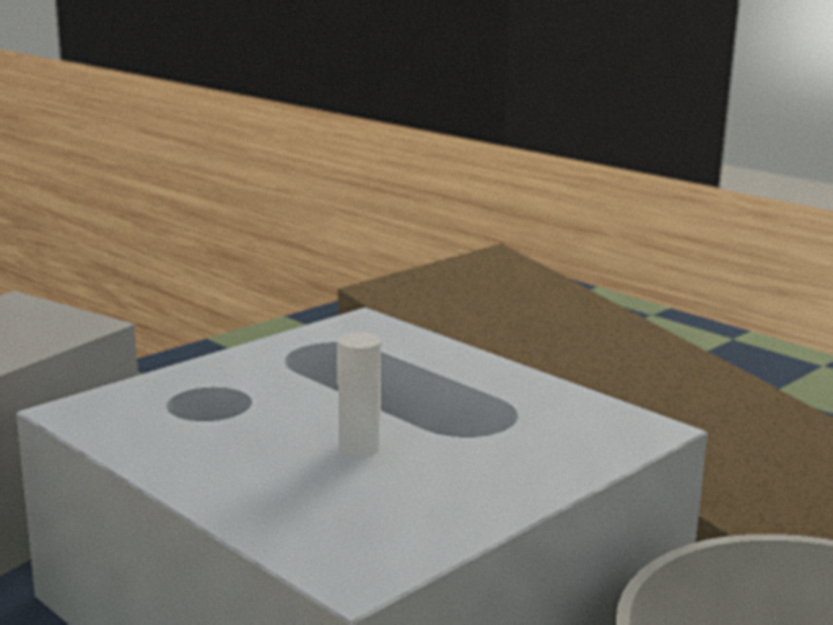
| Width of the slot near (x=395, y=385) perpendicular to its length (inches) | 1 |
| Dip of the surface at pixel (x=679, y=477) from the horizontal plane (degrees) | 90 |
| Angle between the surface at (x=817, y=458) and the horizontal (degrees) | 11 |
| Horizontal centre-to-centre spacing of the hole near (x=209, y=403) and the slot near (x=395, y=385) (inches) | 2 |
